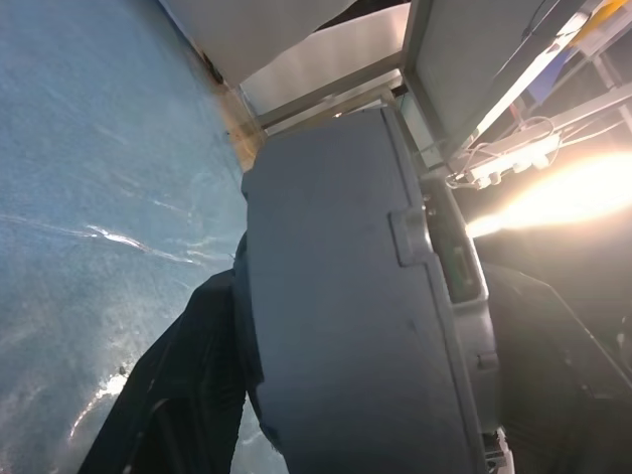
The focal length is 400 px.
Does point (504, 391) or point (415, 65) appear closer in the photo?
point (504, 391)

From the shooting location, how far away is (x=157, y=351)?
0.071 metres

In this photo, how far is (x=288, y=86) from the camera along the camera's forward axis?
944mm

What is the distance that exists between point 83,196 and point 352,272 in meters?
0.158

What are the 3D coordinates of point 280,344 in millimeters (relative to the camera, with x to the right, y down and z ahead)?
(-6, 17, 63)

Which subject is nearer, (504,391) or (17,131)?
(504,391)

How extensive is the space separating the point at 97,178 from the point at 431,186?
0.177 m

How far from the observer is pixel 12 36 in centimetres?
18.0

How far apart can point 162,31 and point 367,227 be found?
505 millimetres

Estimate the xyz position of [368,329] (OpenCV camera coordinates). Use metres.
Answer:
(0.008, 0.015, 0.062)

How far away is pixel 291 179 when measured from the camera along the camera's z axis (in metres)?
0.074

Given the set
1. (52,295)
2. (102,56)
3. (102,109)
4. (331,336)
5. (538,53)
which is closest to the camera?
(331,336)

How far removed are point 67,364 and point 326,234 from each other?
0.109 m

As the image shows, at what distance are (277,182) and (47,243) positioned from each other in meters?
0.115

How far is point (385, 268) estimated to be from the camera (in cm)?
6.5

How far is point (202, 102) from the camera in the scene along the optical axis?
0.512 m

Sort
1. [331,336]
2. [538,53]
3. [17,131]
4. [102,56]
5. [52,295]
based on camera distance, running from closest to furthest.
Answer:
[331,336], [52,295], [17,131], [102,56], [538,53]

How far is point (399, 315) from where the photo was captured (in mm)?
62

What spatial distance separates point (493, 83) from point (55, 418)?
62.4 cm

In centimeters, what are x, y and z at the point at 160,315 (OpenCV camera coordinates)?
(-7.6, 3.9, 19.3)

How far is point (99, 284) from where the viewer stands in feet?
0.521

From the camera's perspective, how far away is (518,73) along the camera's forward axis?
49.7 centimetres

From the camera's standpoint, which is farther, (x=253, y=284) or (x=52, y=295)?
(x=52, y=295)
